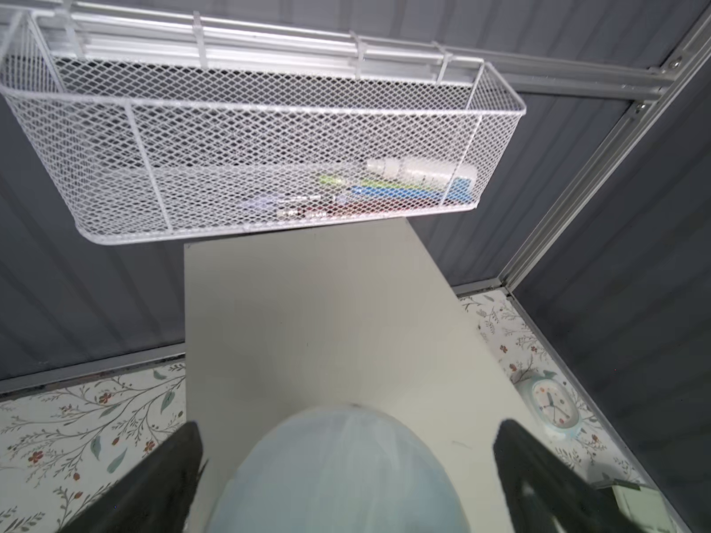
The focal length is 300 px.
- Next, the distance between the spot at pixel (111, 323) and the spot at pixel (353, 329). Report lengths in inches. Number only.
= 18.5
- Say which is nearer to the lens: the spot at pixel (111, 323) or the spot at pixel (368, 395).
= spot at pixel (368, 395)
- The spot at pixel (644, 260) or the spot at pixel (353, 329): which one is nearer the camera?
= spot at pixel (353, 329)
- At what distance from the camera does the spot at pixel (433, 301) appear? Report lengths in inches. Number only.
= 9.9
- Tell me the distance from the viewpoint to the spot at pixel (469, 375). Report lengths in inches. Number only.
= 8.5
